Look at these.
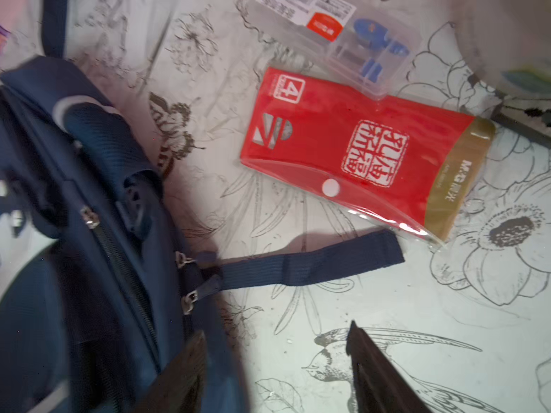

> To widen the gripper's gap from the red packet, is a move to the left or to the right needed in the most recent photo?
left
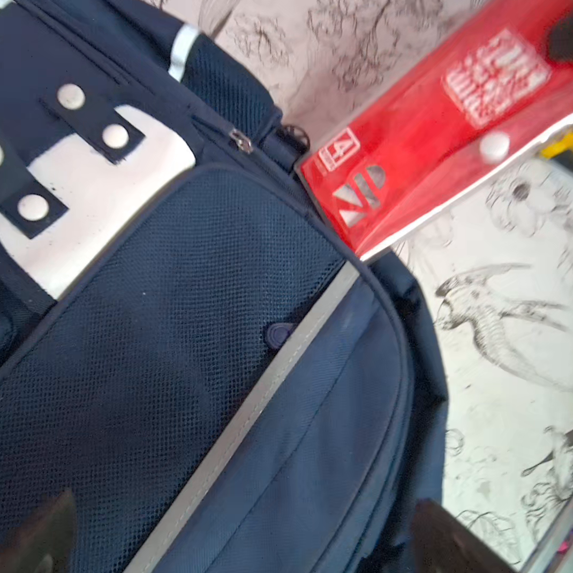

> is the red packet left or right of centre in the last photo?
right
